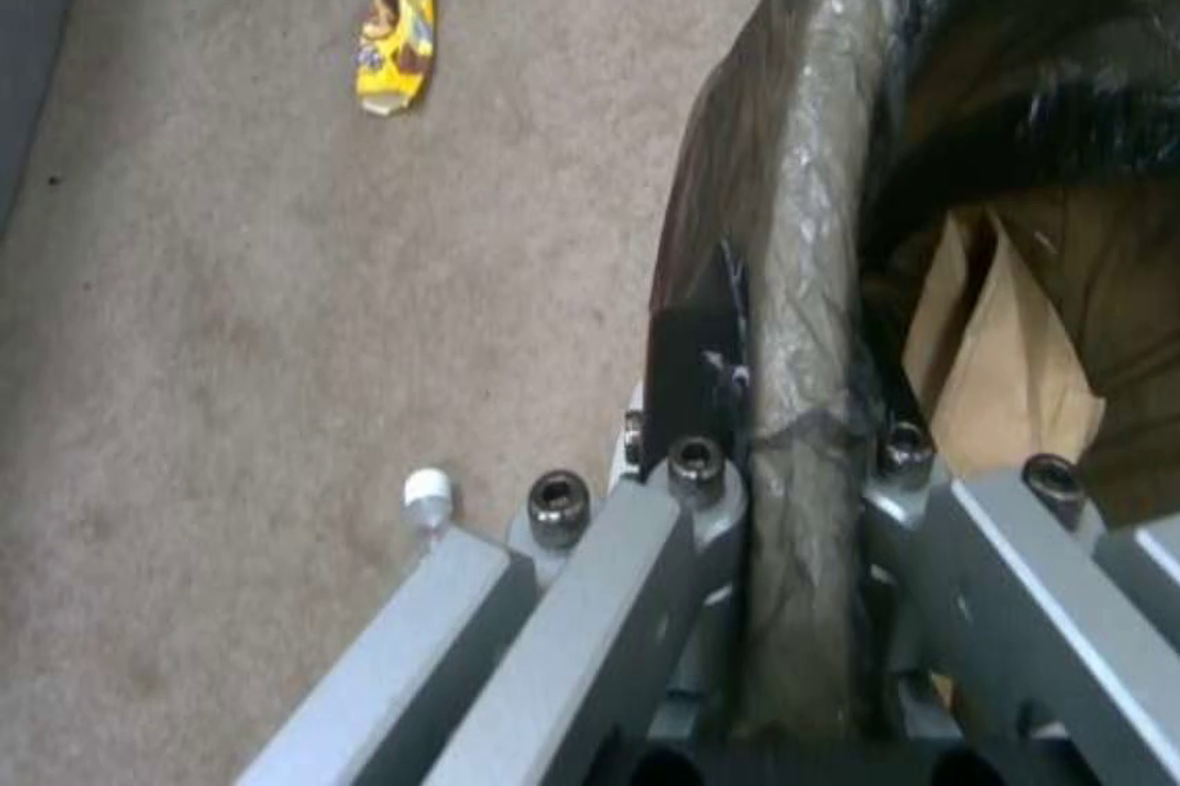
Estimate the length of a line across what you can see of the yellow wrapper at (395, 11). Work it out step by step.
Real size ≈ 6.2 cm
Edge pixels: (370, 9), (432, 15)
Size in pixels = √((432 − 370)² + (15 − 9)²) = 62 px
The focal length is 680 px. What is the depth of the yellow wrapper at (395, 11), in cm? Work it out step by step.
Distance = focal length × real size / size in pixels = 680 × 6.2 / 62 = 68.0 cm
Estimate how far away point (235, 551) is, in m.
0.50
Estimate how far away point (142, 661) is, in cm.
47.3
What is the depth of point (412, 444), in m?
0.54
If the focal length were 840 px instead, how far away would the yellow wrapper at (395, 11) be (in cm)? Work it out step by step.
Distance = focal length × real size / size in pixels = 840 × 6.2 / 62 = 84.0 cm
